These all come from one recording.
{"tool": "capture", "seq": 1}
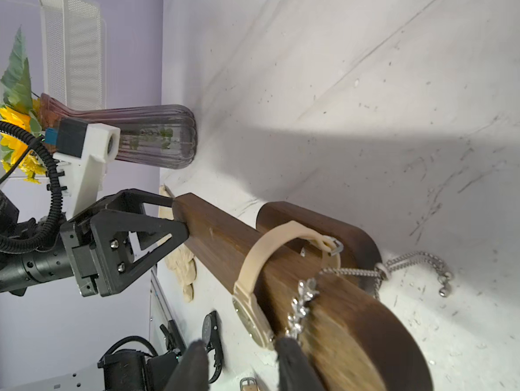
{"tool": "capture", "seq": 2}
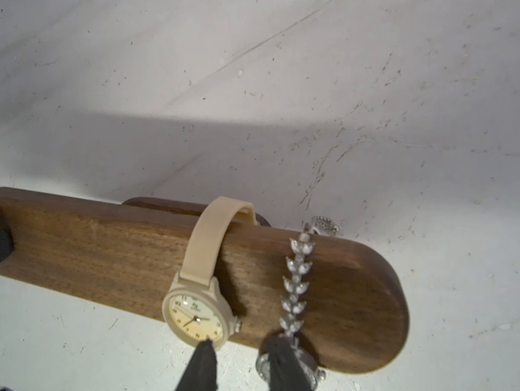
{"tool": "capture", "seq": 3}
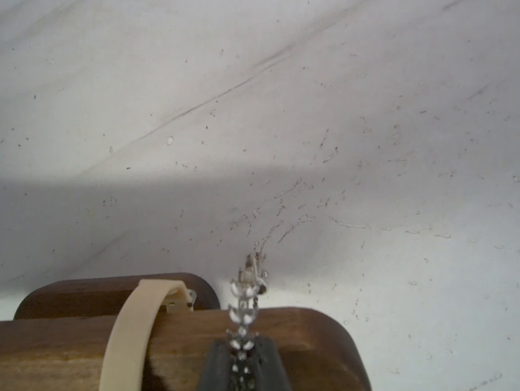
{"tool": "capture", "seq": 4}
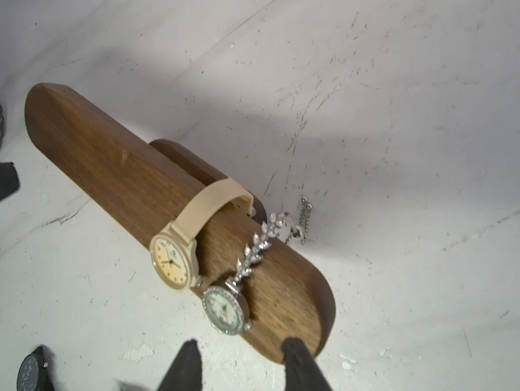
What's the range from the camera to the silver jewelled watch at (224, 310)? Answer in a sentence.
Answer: As far as I can tell, the silver jewelled watch at (224, 310) is 0.152 m from the camera.
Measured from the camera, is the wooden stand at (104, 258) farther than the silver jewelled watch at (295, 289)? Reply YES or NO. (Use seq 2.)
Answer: YES
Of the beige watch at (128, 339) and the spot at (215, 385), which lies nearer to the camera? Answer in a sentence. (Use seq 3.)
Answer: The nearer to the camera, of the beige watch at (128, 339) and the spot at (215, 385), is the spot at (215, 385).
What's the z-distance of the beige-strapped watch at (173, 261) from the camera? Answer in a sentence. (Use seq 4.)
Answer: The depth at the beige-strapped watch at (173, 261) is 0.159 m.
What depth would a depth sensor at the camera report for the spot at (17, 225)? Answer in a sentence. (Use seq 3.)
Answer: The z-distance from the camera to the spot at (17, 225) is 0.194 m.
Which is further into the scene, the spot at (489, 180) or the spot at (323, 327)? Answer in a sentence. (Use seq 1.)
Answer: When the spot at (489, 180) and the spot at (323, 327) are compared by camera distance, the farther is the spot at (489, 180).
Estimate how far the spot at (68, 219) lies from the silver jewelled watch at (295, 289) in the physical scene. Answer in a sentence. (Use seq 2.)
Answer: The distance separating the silver jewelled watch at (295, 289) and the spot at (68, 219) is roughly 0.120 m.
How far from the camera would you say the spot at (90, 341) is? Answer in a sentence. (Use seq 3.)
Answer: The camera sees the spot at (90, 341) at a depth of 0.104 m.
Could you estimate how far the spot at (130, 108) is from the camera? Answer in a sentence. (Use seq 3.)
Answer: From the lens, the spot at (130, 108) is about 0.192 m away.
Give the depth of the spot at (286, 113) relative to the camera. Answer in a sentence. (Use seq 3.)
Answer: The spot at (286, 113) lies at roughly 0.189 m from the camera.
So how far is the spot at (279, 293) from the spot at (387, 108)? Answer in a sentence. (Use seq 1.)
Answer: The 3D distance between the spot at (279, 293) and the spot at (387, 108) comes to 0.126 m.
